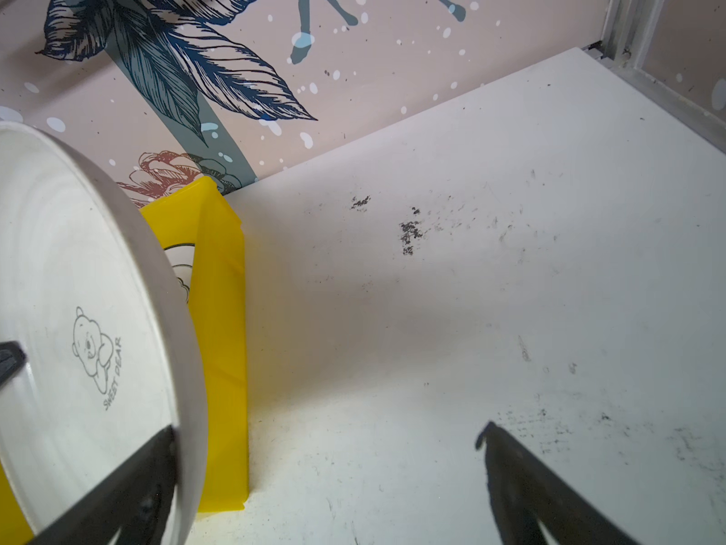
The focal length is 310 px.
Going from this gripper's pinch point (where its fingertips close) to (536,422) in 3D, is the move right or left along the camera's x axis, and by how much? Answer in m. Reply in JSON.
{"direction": "right", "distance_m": 0.137}

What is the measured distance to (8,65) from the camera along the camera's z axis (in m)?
0.367

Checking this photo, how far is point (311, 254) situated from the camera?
1.298 ft

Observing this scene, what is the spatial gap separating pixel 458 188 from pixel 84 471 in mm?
401

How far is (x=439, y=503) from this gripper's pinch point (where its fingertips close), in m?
0.185

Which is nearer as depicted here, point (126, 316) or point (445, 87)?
point (126, 316)

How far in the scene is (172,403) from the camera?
0.082m

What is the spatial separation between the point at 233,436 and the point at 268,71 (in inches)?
17.38

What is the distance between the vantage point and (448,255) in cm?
33.5

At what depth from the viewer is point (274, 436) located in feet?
0.937

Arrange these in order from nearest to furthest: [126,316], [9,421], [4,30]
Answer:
1. [126,316]
2. [9,421]
3. [4,30]

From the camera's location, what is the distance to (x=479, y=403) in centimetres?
25.6

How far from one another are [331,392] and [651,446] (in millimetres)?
228

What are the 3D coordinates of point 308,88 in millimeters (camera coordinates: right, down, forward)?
(-84, -261, 454)

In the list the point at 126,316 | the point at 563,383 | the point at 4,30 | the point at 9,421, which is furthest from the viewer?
the point at 4,30

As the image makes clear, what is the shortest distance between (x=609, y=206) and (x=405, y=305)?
20.8cm

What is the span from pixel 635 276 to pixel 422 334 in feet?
0.576

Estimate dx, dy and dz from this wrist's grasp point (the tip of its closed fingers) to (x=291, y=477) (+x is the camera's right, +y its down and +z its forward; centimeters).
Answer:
(-5.3, 11.8, 17.0)

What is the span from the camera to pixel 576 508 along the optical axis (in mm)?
69

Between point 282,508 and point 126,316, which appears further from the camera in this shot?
point 282,508

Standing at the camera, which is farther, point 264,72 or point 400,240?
point 264,72

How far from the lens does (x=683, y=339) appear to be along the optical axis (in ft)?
0.797

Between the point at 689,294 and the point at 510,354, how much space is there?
13.3cm

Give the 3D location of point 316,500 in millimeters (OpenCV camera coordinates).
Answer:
(-39, 175, 251)

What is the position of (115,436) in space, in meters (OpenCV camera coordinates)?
(-0.125, 0.077, 0.143)

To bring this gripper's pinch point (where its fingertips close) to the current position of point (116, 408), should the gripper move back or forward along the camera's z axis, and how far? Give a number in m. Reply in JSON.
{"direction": "forward", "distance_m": 0.046}

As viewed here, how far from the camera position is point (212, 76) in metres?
0.420
